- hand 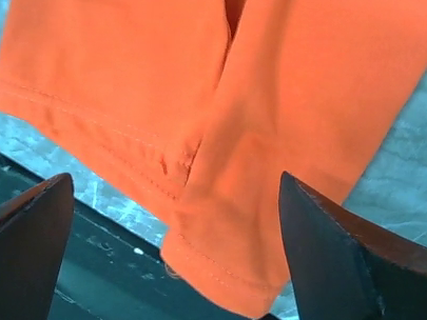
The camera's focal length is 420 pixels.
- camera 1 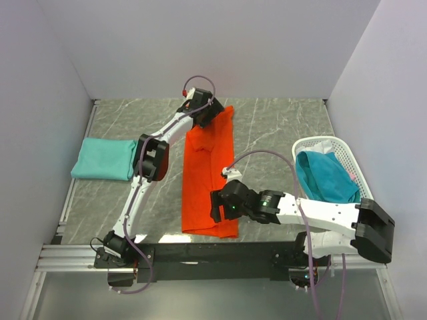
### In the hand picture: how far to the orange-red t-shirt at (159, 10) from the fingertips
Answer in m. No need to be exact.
The gap is 0.10 m.

